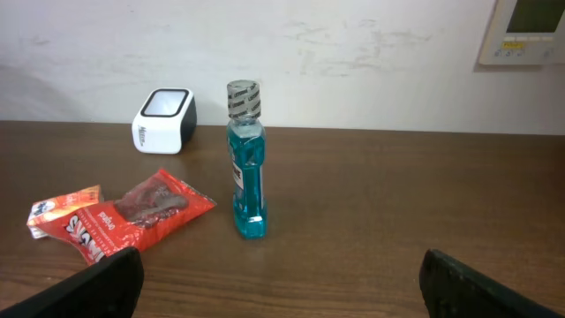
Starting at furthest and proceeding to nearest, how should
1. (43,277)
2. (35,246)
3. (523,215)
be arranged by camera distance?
(523,215) > (35,246) > (43,277)

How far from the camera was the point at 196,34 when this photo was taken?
0.56 m

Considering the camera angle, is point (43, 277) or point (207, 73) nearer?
point (43, 277)

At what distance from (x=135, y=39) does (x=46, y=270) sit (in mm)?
449

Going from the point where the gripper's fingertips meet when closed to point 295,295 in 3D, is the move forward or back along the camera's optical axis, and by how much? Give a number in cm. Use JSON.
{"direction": "forward", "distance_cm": 18.0}

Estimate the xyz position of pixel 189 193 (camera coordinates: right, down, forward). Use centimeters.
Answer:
(-12.0, 4.6, 37.9)

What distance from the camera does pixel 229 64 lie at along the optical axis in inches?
22.84

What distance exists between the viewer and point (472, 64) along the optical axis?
54.0cm

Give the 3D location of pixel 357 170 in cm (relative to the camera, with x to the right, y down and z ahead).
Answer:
(12.9, 2.1, 47.4)

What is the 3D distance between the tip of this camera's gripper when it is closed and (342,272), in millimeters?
230

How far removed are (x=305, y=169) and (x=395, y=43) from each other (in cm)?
29.4

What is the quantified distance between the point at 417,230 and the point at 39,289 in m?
0.41

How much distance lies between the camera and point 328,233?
1.140ft

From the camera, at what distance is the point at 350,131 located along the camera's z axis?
0.62m

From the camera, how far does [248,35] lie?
550 millimetres

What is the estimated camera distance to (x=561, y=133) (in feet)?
1.95

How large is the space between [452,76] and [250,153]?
0.48 meters

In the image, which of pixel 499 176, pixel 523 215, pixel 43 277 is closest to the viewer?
pixel 43 277

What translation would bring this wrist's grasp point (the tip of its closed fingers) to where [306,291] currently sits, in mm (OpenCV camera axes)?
(26, 95, 183)

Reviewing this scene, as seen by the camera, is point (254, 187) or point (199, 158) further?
point (199, 158)

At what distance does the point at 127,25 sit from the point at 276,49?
29.7 centimetres

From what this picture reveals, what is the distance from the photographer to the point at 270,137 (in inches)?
23.26

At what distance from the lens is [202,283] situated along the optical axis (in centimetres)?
28.7

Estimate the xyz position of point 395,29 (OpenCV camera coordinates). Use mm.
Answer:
(212, -235, 521)

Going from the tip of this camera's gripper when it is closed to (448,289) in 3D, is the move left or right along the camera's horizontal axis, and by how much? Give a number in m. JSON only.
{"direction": "right", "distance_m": 0.047}

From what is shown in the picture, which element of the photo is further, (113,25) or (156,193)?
(113,25)

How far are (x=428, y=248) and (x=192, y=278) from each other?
26.2 cm
